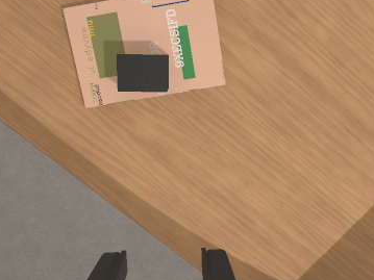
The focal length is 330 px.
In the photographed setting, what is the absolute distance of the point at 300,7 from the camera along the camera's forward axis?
0.406 m

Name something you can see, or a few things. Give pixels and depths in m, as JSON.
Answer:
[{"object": "block", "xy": [143, 72], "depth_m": 0.377}, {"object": "book", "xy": [146, 30], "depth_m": 0.401}]

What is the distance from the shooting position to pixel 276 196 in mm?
471

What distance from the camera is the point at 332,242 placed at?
49.0cm

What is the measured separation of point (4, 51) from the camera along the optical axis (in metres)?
0.417

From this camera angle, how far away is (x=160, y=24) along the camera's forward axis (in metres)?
0.399
